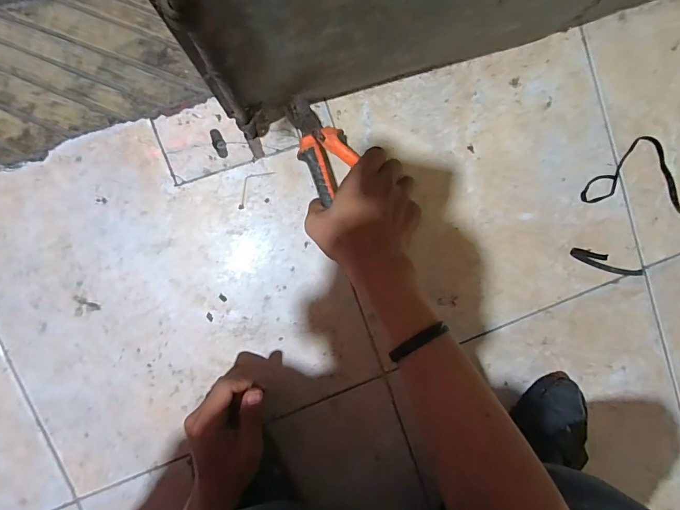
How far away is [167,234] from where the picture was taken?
46.6 centimetres

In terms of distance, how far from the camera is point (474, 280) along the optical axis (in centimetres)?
50.9

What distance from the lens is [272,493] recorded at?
441mm

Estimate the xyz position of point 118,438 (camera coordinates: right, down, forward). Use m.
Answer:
(-0.267, 0.223, 0.481)

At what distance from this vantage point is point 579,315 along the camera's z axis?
0.526 m

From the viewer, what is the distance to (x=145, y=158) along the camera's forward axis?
45.5 cm

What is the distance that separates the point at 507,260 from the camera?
50.9cm

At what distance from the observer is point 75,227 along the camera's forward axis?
0.454 m

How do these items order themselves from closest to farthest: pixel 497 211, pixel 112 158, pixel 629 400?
1. pixel 112 158
2. pixel 497 211
3. pixel 629 400

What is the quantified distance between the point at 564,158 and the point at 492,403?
378 mm

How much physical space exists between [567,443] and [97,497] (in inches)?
23.15

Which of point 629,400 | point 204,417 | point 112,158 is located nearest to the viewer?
point 204,417

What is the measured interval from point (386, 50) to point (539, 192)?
0.296 meters

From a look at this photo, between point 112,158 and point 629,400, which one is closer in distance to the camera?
point 112,158

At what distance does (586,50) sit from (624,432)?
545mm

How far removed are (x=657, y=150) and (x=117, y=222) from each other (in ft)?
2.310

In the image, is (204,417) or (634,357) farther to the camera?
(634,357)

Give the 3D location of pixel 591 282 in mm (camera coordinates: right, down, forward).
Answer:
(353, 39, 528)

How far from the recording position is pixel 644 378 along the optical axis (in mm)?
546

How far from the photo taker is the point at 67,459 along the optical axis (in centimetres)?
47.6

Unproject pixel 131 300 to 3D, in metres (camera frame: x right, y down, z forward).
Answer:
(-0.245, 0.054, 0.468)

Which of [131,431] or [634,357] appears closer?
[131,431]

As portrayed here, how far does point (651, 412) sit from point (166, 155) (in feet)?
2.472
